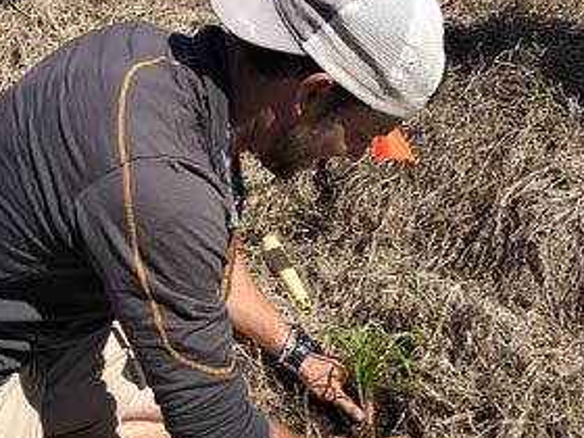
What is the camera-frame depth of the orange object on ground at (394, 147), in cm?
228.3
